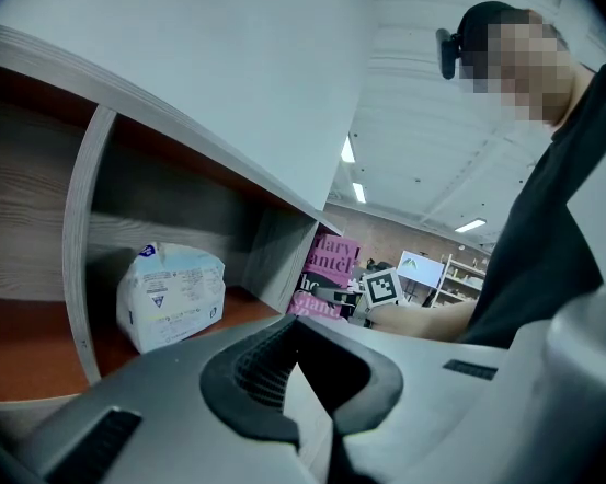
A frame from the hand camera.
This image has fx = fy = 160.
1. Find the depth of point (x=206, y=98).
6.3 inches
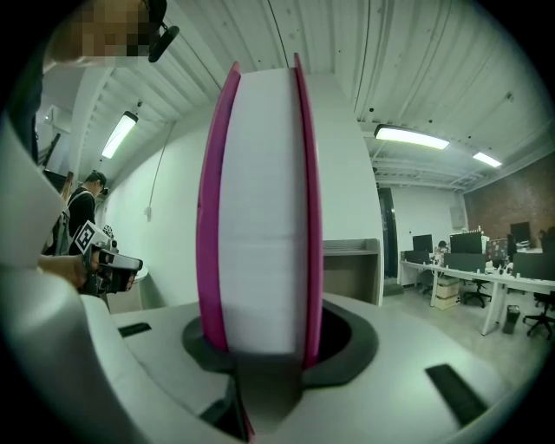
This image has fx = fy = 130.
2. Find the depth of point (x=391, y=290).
90.4 inches
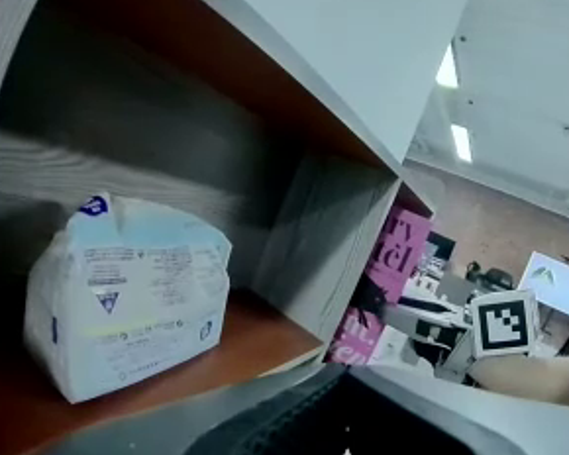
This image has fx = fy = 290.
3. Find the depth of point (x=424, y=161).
168.6 inches
